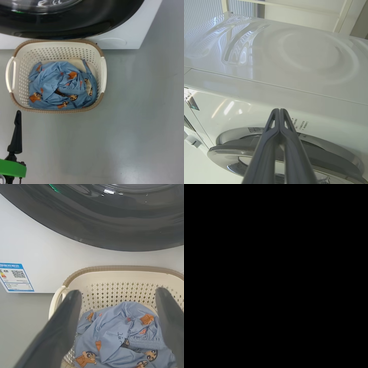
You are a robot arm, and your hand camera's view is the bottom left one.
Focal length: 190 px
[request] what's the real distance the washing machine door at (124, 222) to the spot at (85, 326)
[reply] 10.0 in
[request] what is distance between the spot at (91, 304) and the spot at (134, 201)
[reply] Straight line: 11.1 in.
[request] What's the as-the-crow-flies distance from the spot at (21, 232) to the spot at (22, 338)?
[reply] Roughly 9.6 in in a straight line.
